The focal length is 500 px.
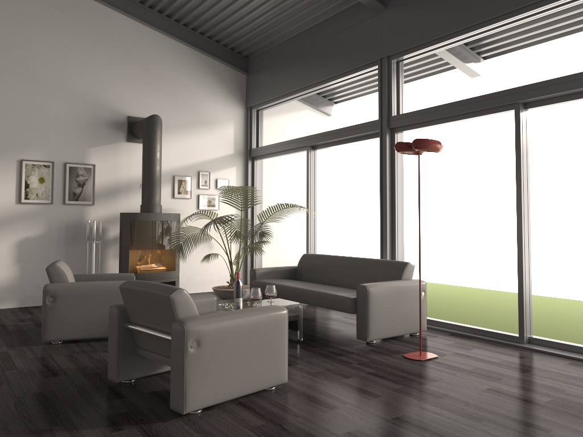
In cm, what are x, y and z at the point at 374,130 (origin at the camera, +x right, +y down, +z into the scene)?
(100, -84, 612)

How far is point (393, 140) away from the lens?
5922 millimetres

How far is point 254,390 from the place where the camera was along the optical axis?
3157 millimetres

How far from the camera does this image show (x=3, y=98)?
21.4 feet

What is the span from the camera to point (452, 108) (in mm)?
5193

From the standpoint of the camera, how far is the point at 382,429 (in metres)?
2.68

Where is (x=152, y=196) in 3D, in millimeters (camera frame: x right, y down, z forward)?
(-1917, -41, 6947)

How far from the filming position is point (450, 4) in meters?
5.21

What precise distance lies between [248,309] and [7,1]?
583 cm

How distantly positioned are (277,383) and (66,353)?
2.02 meters

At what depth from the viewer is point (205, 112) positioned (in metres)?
8.18

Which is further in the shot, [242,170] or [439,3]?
[242,170]

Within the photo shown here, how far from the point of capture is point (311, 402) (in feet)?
10.1

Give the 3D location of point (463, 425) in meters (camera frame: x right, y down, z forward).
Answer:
(0.94, 1.23, 2.74)

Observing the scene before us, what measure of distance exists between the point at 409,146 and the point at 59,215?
4955 mm

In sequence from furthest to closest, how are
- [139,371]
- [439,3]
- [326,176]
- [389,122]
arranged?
[326,176] → [389,122] → [439,3] → [139,371]

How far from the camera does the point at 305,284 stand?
18.6 feet

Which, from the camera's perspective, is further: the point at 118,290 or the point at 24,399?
the point at 118,290

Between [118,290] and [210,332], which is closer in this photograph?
[210,332]

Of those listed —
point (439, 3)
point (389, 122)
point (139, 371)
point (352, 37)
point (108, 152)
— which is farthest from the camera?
point (108, 152)

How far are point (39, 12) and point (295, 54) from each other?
140 inches

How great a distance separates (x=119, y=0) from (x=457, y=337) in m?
6.46

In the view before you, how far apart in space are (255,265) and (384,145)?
3468 mm
